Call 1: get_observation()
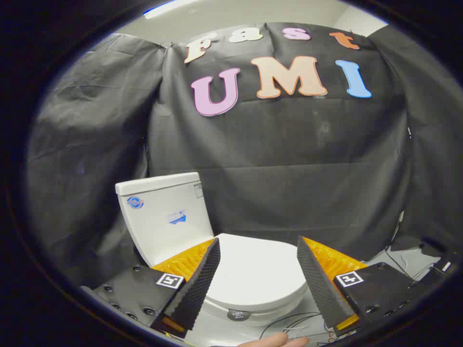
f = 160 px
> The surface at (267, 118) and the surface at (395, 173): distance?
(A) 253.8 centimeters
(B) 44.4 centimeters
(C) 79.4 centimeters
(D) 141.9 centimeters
C
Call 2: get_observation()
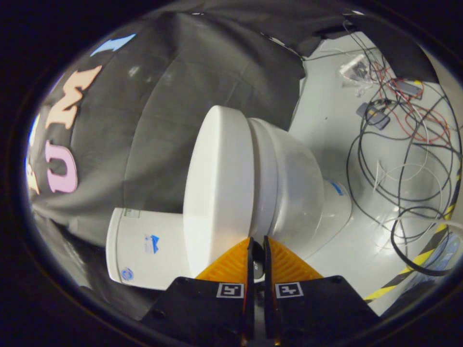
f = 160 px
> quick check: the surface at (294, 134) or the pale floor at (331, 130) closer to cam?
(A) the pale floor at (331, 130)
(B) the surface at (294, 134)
A
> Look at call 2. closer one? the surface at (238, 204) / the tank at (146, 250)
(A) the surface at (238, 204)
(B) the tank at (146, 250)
A
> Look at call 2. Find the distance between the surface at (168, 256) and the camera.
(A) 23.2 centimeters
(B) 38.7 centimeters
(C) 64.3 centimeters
B
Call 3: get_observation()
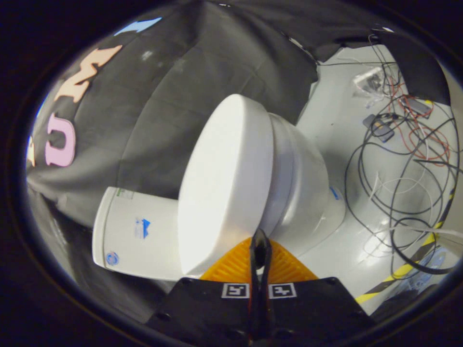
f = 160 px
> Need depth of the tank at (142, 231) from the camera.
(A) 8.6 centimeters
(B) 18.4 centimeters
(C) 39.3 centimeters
C
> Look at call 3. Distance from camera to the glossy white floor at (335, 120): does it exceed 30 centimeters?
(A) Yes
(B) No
A
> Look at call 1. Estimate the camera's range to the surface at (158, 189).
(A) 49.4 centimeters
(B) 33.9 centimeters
A
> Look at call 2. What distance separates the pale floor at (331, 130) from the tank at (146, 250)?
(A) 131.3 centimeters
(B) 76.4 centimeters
B
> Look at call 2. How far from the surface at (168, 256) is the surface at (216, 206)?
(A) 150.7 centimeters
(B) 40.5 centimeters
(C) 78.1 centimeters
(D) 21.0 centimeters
B
